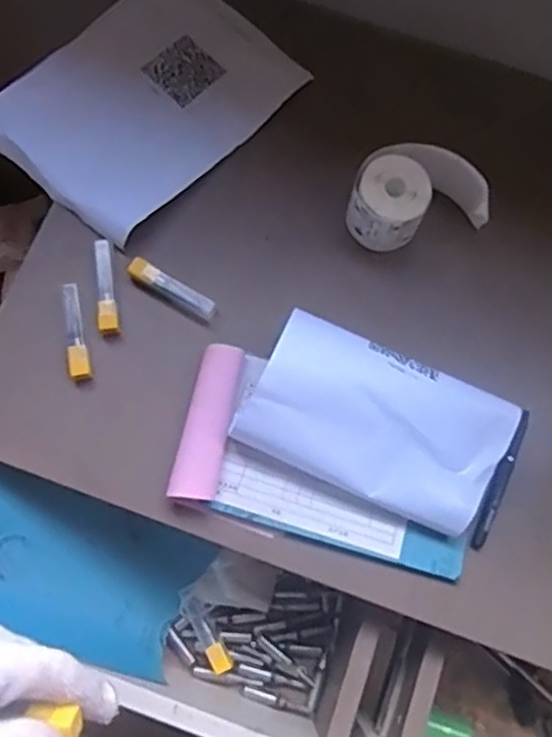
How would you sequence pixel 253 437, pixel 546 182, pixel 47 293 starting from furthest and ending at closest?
pixel 546 182, pixel 47 293, pixel 253 437

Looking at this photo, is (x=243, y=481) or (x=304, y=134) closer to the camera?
(x=243, y=481)

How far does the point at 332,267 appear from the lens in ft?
2.145

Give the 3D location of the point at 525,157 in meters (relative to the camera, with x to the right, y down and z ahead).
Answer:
(0.250, -0.211, 0.676)

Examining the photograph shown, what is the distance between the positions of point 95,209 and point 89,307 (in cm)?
9.6

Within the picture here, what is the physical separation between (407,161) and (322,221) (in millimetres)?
101

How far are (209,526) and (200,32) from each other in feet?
1.650

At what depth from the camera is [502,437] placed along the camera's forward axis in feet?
1.835

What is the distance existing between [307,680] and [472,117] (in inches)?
23.09

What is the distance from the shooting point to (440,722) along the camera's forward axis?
0.658 metres

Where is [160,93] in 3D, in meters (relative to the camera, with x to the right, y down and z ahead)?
(-0.118, -0.279, 0.687)

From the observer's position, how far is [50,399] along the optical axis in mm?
601

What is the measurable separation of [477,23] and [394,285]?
275mm

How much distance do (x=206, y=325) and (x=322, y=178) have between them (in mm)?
188

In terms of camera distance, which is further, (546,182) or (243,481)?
(546,182)

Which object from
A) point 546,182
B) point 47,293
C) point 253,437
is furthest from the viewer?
point 546,182

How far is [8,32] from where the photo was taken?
1.475 meters

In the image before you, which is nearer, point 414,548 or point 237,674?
point 414,548

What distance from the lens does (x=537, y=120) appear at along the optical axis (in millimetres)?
686

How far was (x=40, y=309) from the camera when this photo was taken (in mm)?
605

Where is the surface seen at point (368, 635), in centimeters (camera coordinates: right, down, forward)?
(8.3, 23.8, 60.7)

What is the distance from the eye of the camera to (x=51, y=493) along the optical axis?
2.070 feet

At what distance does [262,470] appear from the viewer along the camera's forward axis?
585 mm
